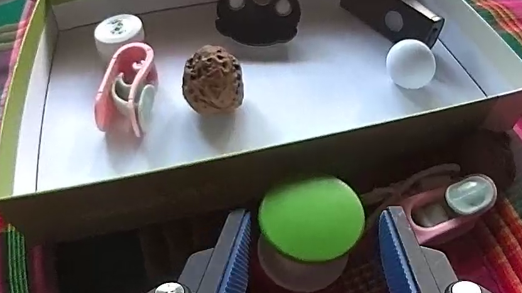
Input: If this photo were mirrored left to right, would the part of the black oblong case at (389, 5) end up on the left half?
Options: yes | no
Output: yes
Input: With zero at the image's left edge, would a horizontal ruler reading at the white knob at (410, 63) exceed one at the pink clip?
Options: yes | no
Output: yes
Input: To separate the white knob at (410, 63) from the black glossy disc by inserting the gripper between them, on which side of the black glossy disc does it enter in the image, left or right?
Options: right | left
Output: right
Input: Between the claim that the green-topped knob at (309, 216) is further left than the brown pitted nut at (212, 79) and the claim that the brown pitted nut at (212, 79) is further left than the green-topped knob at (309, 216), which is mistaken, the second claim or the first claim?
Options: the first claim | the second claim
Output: the first claim
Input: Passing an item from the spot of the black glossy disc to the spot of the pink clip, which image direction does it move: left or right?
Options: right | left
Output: left
